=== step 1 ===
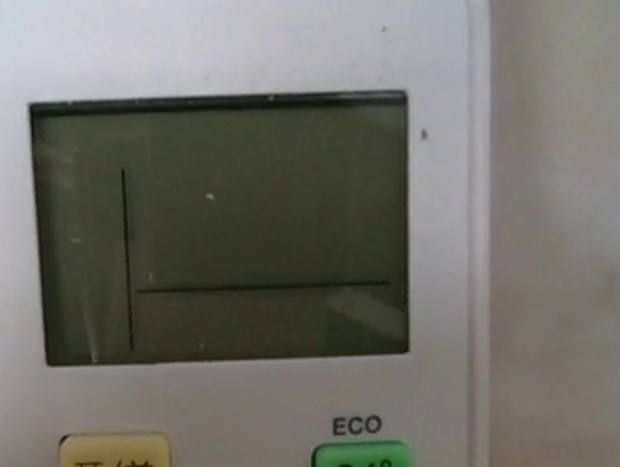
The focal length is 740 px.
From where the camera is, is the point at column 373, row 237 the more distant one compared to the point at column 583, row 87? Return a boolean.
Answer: false
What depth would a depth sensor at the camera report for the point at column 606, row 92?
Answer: 98 mm
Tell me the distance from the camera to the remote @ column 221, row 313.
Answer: 74 mm
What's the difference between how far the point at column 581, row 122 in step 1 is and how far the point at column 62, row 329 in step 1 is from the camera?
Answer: 26 mm
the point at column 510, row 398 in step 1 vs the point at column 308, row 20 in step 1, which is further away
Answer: the point at column 510, row 398 in step 1
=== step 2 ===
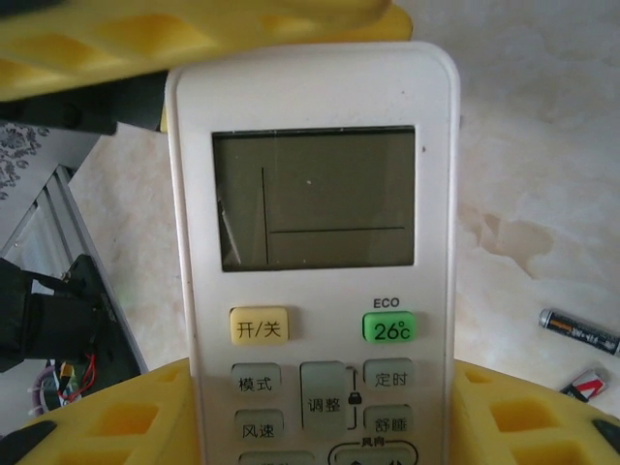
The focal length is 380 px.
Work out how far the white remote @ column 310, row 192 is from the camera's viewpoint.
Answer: 71 mm
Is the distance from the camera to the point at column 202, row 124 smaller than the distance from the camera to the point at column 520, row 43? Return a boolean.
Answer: true
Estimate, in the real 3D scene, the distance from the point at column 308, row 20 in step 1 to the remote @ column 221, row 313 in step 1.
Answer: 30 mm
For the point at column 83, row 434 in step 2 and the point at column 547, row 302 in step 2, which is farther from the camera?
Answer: the point at column 547, row 302 in step 2
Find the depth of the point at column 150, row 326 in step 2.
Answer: 365 mm
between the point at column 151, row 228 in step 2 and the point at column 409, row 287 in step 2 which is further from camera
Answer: the point at column 151, row 228 in step 2
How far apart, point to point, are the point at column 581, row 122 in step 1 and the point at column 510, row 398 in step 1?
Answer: 36 mm
